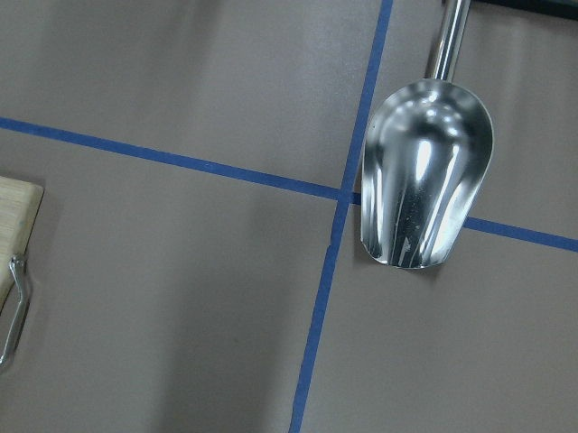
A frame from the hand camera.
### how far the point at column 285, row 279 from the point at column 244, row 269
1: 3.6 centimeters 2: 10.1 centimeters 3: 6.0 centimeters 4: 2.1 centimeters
1: 3.6 centimeters

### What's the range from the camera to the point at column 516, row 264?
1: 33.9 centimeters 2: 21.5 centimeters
1: 33.9 centimeters

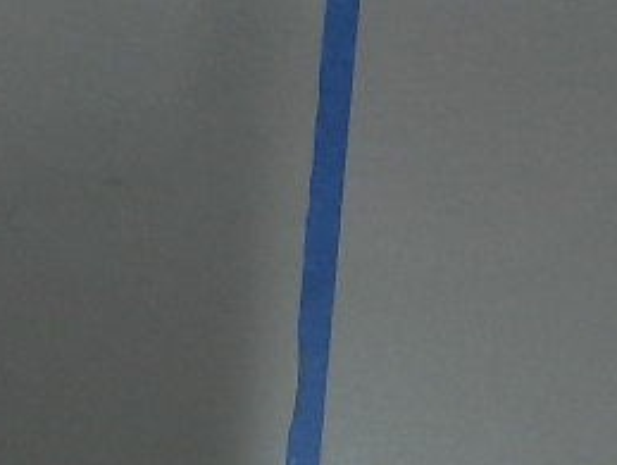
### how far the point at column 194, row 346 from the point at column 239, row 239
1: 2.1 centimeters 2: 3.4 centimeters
2: 3.4 centimeters

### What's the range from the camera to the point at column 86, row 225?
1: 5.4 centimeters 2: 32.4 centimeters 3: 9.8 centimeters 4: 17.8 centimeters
2: 32.4 centimeters

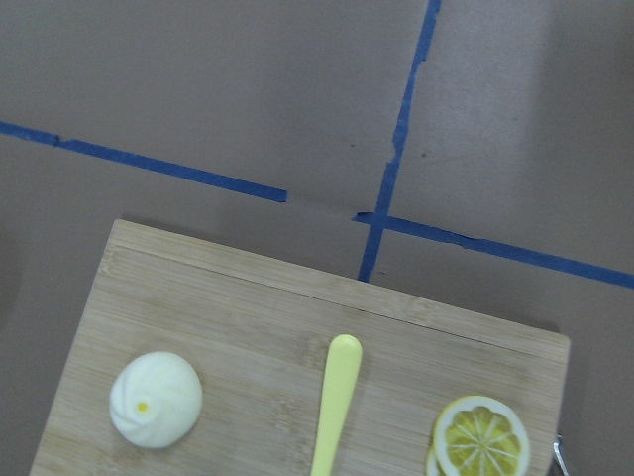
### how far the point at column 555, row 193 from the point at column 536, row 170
2.2 centimeters

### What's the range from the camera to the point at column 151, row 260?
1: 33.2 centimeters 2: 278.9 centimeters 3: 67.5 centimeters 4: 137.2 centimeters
1: 33.2 centimeters

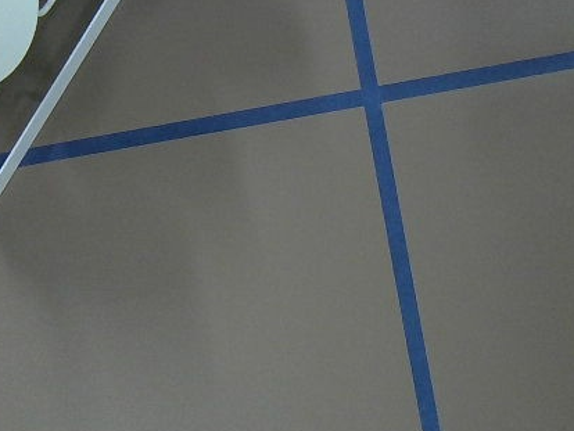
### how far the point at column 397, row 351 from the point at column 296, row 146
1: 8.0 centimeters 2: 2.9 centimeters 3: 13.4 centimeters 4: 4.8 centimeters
3: 13.4 centimeters

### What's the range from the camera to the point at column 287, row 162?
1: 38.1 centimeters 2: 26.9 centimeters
1: 38.1 centimeters

